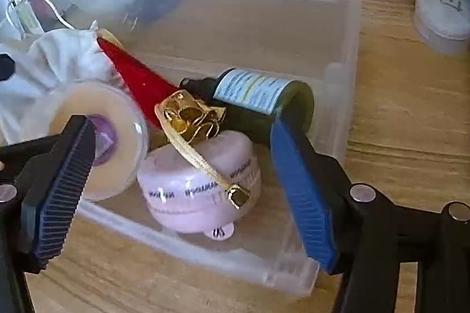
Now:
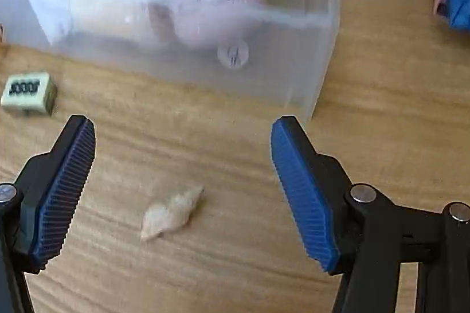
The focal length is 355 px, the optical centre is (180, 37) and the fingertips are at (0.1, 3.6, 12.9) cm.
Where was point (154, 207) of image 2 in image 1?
out of view
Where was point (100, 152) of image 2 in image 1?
[72, 311]
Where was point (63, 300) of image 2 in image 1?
out of view
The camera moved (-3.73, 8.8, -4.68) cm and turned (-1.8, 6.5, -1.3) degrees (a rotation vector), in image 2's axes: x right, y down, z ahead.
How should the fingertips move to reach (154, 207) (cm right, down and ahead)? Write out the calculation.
Same point in image 1: out of view, so can't triangulate
Depth by eye ≈ 16.1 cm
Right of the camera ≈ -1.3 cm
Down from the camera ≈ 8.4 cm
From the fingertips = (right, down, depth) - fingertips = (-1.3, 8.4, 16.1) - (0.1, 3.6, 12.9) = (-1.4, 4.8, 3.2) cm
Would closing now pinch that exact spot? no
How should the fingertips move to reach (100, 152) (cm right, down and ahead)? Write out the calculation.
Same point in image 1: (72, 311)
Lens distortion: too large to triangulate
Depth by eye ≈ 19.9 cm
Right of the camera ≈ -4.8 cm
Down from the camera ≈ 6.8 cm
From the fingertips = (right, down, depth) - fingertips = (-4.8, 6.8, 19.9) - (0.1, 3.6, 12.9) = (-4.9, 3.2, 7.0) cm
Would closing now pinch that exact spot? no
